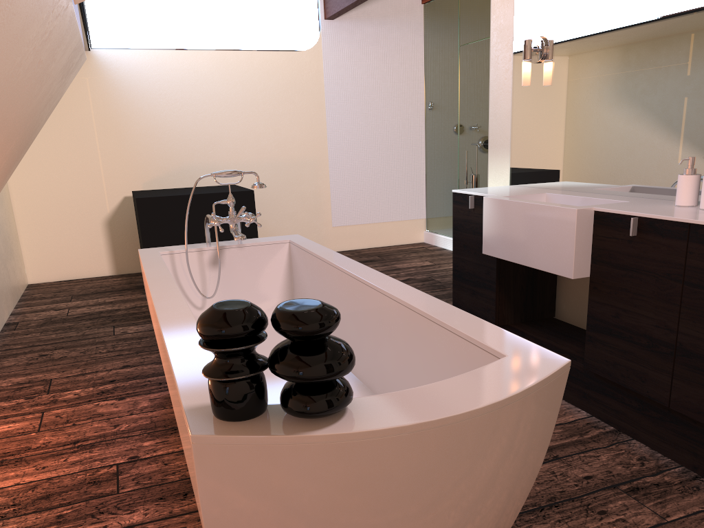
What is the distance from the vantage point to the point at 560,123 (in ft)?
9.50

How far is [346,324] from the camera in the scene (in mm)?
2346

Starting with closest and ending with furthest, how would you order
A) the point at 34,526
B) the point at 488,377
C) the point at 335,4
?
1. the point at 488,377
2. the point at 34,526
3. the point at 335,4

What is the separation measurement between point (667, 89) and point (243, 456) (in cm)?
216

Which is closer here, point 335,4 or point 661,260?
point 661,260

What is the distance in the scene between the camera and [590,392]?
8.09 ft

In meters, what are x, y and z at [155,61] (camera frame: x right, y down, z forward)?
(-1.70, -1.97, 5.29)

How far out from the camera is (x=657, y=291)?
6.70ft

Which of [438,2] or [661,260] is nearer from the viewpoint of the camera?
[661,260]

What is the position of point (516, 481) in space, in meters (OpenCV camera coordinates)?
(0.36, 0.43, 1.35)

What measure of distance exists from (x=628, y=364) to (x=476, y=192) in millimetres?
1145

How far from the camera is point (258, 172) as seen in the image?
5.81 metres

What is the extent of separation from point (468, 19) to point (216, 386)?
515 centimetres

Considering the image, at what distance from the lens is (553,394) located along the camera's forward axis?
1.29m

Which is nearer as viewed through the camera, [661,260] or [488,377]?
[488,377]

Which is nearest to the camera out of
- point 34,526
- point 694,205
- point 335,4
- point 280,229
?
point 34,526

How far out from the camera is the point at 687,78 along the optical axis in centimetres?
224

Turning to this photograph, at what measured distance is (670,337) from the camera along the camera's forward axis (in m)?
2.02

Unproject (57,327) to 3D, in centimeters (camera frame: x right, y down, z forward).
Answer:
(-193, 26, 399)

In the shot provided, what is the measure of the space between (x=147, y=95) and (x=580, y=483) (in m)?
4.77

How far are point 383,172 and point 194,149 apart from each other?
1894 mm

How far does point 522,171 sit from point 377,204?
125 inches

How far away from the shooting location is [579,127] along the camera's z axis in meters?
2.78
